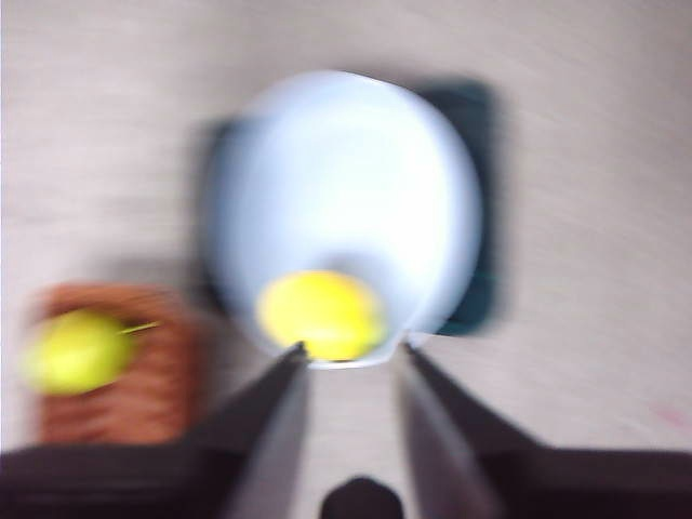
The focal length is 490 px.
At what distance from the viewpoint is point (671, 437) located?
0.838 feet

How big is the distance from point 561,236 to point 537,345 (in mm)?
66

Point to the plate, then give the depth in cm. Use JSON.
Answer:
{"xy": [357, 162], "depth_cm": 34.7}

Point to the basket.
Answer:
(149,395)

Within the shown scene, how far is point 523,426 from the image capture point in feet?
0.964

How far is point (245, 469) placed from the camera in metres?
0.073

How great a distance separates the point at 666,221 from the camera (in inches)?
10.24

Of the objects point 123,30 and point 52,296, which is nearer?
point 52,296

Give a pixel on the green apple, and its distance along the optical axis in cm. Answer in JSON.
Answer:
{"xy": [76, 350], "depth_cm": 40.9}

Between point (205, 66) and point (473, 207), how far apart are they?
0.286 metres

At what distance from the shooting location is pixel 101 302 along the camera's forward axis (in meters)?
0.433

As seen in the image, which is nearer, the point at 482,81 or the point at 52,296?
the point at 482,81

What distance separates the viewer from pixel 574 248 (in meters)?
0.282

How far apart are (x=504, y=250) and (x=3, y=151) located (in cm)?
64.5

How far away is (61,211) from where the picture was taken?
553 millimetres

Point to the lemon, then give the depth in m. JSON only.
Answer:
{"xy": [319, 314], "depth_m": 0.298}

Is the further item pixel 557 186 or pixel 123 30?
pixel 123 30

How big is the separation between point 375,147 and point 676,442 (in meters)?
0.245

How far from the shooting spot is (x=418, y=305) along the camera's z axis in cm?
31.6

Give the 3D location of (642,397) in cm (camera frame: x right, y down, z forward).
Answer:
(15.5, 7.5, 26.3)

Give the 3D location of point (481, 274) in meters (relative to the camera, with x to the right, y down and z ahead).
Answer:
(0.079, 0.010, 0.304)
